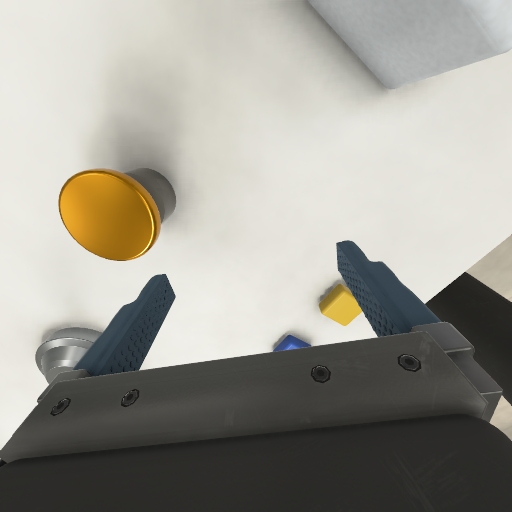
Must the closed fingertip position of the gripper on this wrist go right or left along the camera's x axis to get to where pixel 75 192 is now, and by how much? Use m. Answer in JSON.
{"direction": "left", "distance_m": 0.146}

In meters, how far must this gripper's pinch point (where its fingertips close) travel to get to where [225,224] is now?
0.157

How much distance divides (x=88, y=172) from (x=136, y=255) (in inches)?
3.04

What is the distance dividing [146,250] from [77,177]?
0.254 feet

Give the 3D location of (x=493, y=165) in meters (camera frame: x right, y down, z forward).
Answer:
(0.269, -0.102, 0.265)

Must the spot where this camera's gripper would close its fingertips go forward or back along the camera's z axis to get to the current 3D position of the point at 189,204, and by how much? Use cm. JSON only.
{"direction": "forward", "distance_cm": 13.3}

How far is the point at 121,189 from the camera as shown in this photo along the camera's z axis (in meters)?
0.192

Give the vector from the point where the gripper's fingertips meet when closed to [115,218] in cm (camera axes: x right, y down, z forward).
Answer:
(-11.9, -4.3, 5.0)

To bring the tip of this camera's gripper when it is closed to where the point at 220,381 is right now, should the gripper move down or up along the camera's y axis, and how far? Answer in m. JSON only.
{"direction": "down", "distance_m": 0.023}

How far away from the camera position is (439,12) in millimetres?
127

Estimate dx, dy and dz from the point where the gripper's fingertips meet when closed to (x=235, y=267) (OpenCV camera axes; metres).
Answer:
(-0.025, 0.006, 0.174)

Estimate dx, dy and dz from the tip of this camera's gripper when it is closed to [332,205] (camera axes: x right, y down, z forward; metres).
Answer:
(0.097, -0.072, 0.133)

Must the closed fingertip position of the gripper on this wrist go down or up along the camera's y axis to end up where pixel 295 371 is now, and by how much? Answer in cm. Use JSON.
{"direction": "down", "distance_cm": 1.9}

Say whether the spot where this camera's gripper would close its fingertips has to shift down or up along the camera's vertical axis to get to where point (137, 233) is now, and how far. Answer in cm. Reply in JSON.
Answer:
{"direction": "up", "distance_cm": 3.0}

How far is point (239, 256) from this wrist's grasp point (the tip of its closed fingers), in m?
0.167

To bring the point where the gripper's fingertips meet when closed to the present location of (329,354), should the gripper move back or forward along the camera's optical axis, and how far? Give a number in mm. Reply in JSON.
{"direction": "back", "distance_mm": 93}

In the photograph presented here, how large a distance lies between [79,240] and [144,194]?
7.8cm

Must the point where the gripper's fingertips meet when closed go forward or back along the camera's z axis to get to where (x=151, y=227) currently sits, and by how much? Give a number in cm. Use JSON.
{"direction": "forward", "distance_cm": 5.3}

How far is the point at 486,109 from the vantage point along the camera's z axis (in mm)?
240

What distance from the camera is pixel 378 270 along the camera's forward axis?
109 millimetres
